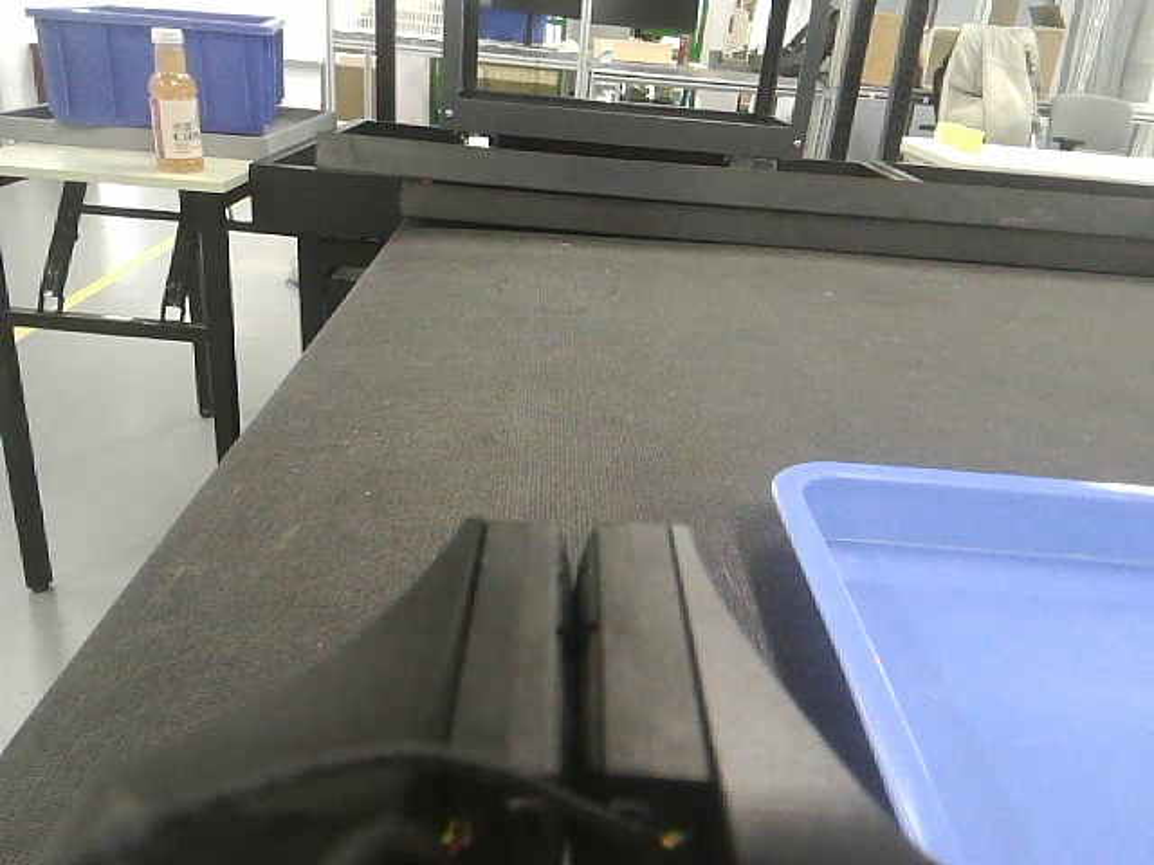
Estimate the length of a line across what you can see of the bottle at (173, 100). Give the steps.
Real size ≈ 5.8 cm
Endpoints: (151, 102), (197, 98)
Apparent size = √((197 - 151)² + (102 - 98)²) = 46 px
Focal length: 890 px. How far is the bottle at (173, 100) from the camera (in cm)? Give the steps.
Distance from the camera = focal length · real size / apparent size = 890 · 5.8 / 46 = 112.2 cm
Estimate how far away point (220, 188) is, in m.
1.199
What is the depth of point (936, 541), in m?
0.409
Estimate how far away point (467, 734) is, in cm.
7.0
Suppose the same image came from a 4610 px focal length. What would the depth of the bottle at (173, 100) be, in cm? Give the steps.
Distance from the camera = focal length · real size / apparent size = 4610 · 5.8 / 46 = 581.3 cm
